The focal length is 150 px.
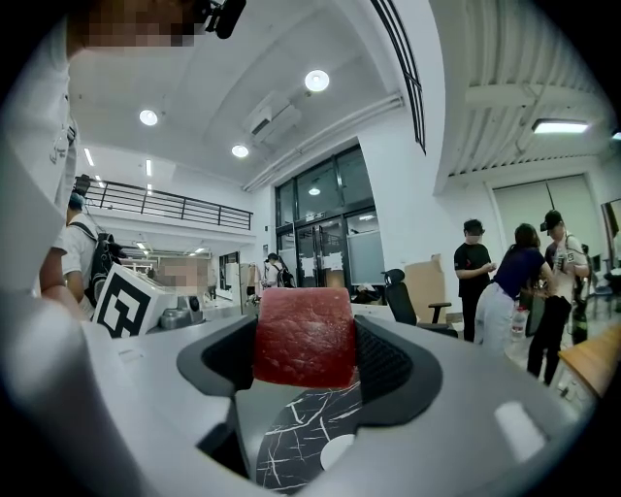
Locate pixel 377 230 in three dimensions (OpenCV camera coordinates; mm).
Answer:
(1714, -319, 3289)

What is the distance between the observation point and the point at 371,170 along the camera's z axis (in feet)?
10.24

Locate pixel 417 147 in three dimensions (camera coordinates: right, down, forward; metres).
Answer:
(2.450, -2.134, 2.400)

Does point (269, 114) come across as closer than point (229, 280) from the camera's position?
Yes

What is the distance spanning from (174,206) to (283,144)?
441.8cm

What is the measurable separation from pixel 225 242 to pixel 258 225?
146.5cm

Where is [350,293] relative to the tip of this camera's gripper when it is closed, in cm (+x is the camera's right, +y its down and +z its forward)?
(114.4, 122.9, 344.7)

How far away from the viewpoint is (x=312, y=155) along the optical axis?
164.06 inches

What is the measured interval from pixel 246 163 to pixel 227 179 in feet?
3.61

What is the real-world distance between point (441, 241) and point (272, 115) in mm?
4996

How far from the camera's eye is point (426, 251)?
233.7 cm

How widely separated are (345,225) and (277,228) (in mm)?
2636

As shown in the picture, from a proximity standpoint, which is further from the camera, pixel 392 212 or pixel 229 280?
pixel 229 280

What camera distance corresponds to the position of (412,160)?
8.186 feet

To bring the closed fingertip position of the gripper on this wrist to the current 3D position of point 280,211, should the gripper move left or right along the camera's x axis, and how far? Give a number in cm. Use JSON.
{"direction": "left", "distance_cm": 99.1}

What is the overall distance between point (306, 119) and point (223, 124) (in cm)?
274.2

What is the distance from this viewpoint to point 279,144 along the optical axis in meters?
4.79

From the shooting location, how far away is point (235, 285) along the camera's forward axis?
5.61 metres

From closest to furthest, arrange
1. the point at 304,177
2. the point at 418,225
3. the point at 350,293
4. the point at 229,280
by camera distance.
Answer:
1. the point at 418,225
2. the point at 350,293
3. the point at 304,177
4. the point at 229,280

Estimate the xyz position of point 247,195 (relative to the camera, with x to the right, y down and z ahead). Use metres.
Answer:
(-2.611, -2.151, 6.080)

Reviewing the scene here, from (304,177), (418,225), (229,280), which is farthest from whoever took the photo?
(229,280)

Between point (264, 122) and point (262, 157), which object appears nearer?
point (264, 122)

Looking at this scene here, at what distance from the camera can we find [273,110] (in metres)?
3.02

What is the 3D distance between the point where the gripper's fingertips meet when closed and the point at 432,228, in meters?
3.27

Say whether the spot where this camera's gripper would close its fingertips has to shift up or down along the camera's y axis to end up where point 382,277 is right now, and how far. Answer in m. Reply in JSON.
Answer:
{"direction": "down", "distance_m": 0.727}

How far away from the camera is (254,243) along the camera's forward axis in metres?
5.84

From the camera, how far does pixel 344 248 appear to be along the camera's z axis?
3.75 m
